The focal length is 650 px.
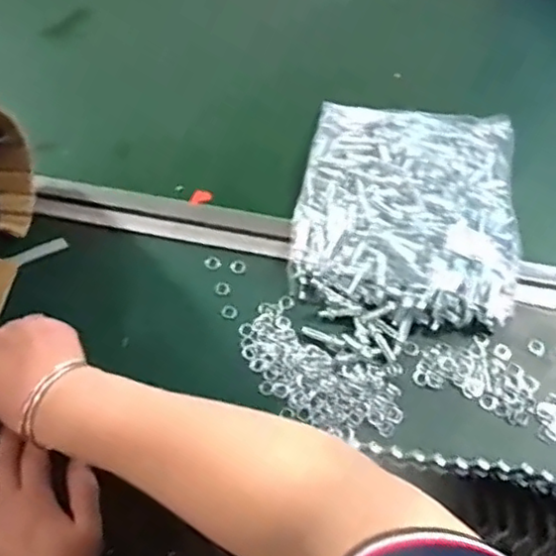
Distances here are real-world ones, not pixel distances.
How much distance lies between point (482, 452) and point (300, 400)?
0.492 feet

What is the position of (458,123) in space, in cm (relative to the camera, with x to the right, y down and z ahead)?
(17.5, -15.0, 63.3)

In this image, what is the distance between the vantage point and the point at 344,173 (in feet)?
1.983

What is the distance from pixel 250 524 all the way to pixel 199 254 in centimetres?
30.1

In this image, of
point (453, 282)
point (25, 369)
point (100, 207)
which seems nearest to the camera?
point (25, 369)

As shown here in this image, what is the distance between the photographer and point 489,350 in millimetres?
552

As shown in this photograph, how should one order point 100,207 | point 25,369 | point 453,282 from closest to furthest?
point 25,369 < point 453,282 < point 100,207

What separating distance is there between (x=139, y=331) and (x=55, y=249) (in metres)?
0.116

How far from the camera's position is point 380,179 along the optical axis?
0.593 m

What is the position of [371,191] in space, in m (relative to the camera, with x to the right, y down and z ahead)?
(0.084, -0.078, 0.590)

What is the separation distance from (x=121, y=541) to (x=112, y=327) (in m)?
0.174

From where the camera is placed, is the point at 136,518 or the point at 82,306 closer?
the point at 136,518

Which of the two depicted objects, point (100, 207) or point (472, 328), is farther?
point (100, 207)

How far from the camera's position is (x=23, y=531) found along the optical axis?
452 millimetres

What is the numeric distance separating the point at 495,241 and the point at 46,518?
424mm

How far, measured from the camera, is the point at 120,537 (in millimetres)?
479

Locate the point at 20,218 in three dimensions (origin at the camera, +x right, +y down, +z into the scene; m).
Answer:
(-0.232, -0.054, 0.589)

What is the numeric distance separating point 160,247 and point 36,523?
25.2cm

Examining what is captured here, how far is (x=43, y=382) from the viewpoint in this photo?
43.2cm

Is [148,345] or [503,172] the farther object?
[503,172]

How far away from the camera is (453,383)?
539 millimetres

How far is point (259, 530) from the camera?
0.333m

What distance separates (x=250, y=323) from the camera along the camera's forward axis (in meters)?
0.563
